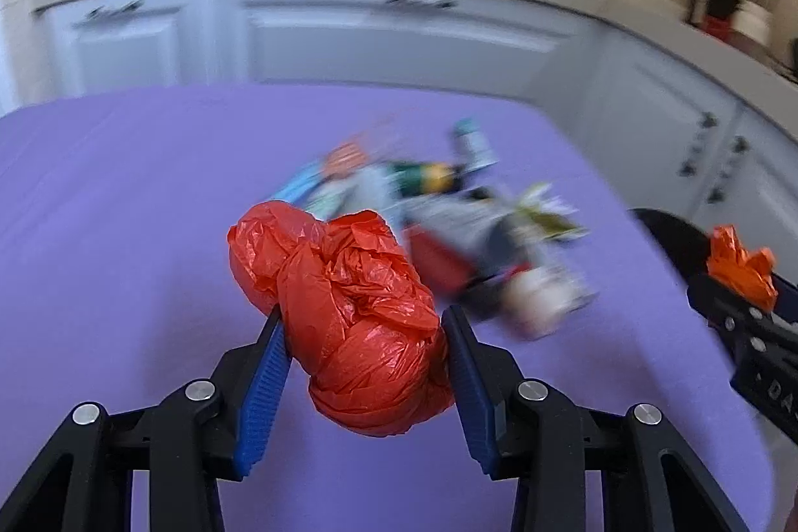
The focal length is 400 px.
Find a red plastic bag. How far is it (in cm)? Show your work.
Location: (359, 314)
Opposite edges: (289, 345), (413, 268)
Size in the image = √((413 - 289)² + (345 - 268)²) = 146 px
Real size ≈ 4.1 cm
Depth = focal length · real size / size in the image = 400 · 4.1 / 146 = 11.2 cm
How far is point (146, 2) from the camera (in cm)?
57.9
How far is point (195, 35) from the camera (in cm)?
64.3
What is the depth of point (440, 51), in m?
0.72
